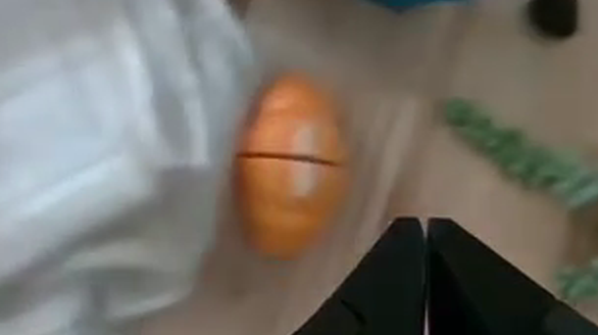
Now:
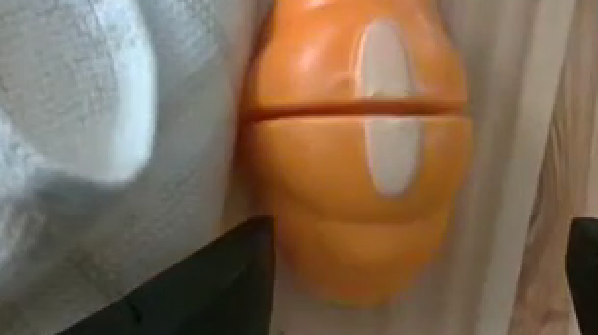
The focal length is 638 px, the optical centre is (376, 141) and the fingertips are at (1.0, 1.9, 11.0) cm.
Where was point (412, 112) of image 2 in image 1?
[318, 163]
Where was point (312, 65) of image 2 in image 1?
[272, 135]
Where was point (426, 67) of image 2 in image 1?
[327, 144]
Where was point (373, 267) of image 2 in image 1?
[289, 234]
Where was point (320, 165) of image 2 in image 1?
[270, 180]
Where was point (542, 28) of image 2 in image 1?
[396, 132]
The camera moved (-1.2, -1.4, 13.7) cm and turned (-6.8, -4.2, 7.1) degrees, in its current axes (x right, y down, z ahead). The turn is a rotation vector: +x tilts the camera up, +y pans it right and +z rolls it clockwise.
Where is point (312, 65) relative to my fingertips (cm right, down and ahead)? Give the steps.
Match in image 1: (272, 135)
Lens distortion: small
With the camera's turn undone = (272, 135) rotated by (6.8, 4.2, -7.1) degrees = (314, 69)
Parallax in y = 69 − 65 = 4 px, too small to triangulate
Depth ≈ 10.8 cm
Right of the camera = (x − centre x) × depth ÷ focal length = (312 − 376) × 10.8 ÷ 638 = -1.1 cm
Down from the camera = (y − centre y) × depth ÷ focal length = (65 − 141) × 10.8 ÷ 638 = -1.3 cm
Offset = (right, down, depth) − fingertips = (-1.1, -1.3, 10.8) − (1.0, 1.9, 11.0) = (-2.1, -3.2, -0.2) cm
Between the fingers? no
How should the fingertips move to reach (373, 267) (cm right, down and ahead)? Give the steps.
Match in image 1: (289, 234)
Lens distortion: small
With the camera's turn undone = (289, 234) rotated by (6.8, 4.2, -7.1) degrees = (344, 164)
Parallax in y = 164 − 267 = -103 px
Pixels from centre = 164 − 141 = 23 px
Depth = (focal length × move down − pixels from centre × move ahead) ÷ parallax = (638 × (-1.4) − 23 × 13.7) ÷ (-103) = (-893.2 − 315.1) ÷ (-103) = -1208.3 ÷ (-103) = 11.7 cm
Right of the camera = (x − centre x) × depth ÷ focal length = (373 − 376) × 11.7 ÷ 638 = -0.1 cm
Down from the camera = (y − centre y) × depth ÷ focal length = (267 − 141) × 11.7 ÷ 638 = 2.3 cm
Offset = (right, down, depth) − fingertips = (-0.1, 2.3, 11.7) − (1.0, 1.9, 11.0) = (-1.1, 0.4, 0.7) cm
Between the fingers? maybe
